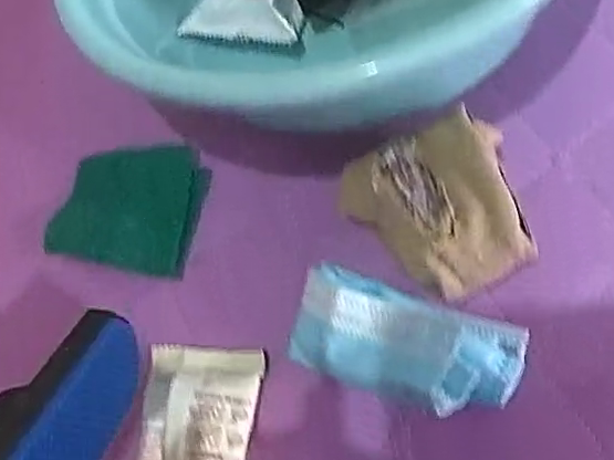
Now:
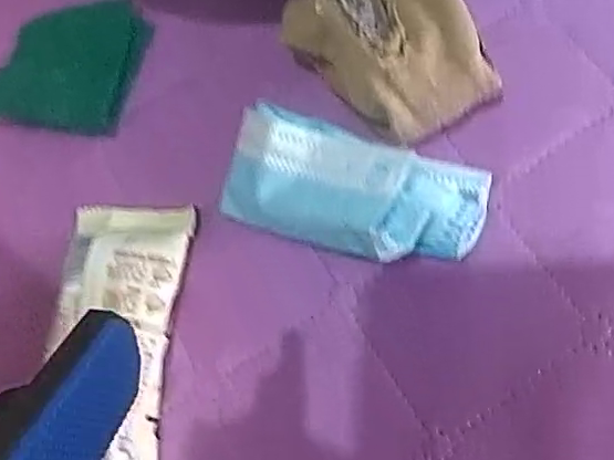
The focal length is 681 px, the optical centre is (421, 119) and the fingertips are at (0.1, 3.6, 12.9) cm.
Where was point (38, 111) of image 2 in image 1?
[107, 253]
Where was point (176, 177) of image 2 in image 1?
[244, 321]
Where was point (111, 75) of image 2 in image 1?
[176, 223]
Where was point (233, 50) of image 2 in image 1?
[292, 204]
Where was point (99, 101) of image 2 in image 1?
[166, 248]
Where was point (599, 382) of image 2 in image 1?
out of view
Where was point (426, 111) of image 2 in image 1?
[473, 279]
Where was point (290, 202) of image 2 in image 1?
[356, 361]
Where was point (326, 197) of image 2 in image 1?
[389, 359]
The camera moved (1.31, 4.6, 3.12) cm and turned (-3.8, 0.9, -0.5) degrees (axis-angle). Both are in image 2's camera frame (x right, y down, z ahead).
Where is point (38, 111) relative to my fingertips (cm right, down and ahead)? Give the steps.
In image 1: (107, 253)
Lens distortion: too large to triangulate
Depth ≈ 25.6 cm
Right of the camera ≈ -16.3 cm
Down from the camera ≈ -0.4 cm
Offset = (right, down, depth) - fingertips = (-16.3, -0.4, 25.6) - (0.1, 3.6, 12.9) = (-16.4, -4.0, 12.7) cm
Is that point where the fingertips would close? no
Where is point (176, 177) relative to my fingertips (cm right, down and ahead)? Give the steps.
In image 1: (244, 321)
Lens distortion: too large to triangulate
Depth ≈ 25.2 cm
Right of the camera ≈ -9.5 cm
Down from the camera ≈ 2.3 cm
Offset = (right, down, depth) - fingertips = (-9.5, 2.3, 25.2) - (0.1, 3.6, 12.9) = (-9.6, -1.3, 12.3) cm
Is that point where the fingertips would close? no
